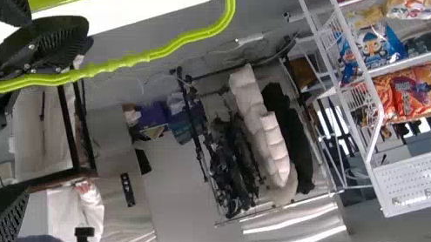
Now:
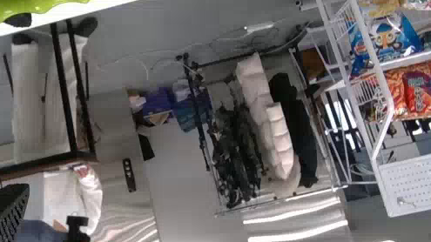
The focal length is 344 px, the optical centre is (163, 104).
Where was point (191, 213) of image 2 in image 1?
[191, 226]
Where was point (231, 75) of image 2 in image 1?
[224, 86]
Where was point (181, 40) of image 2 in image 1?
[174, 54]
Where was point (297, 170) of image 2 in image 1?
[294, 177]
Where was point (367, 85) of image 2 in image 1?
[358, 92]
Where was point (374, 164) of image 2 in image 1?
[369, 167]
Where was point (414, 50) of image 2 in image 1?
[399, 56]
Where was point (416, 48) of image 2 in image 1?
[401, 55]
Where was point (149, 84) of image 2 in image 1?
[144, 99]
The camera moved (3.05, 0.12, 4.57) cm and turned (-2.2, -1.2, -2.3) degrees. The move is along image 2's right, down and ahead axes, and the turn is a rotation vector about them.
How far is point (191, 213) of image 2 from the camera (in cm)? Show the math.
Same point in image 1: (191, 226)
Lens distortion: small
Without the rotation = (191, 226) rotated by (2.2, 1.2, 2.3) degrees = (193, 213)
Parallax in x = 193 - 191 = 2 px, too small to triangulate
Depth by eye ~ 491.1 cm
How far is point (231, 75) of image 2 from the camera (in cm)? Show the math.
Same point in image 1: (224, 86)
Lens distortion: small
Without the rotation = (224, 86) rotated by (2.2, 1.2, 2.3) degrees = (233, 75)
Parallax in x = 233 - 231 = 2 px, too small to triangulate
Depth by eye ~ 340.0 cm
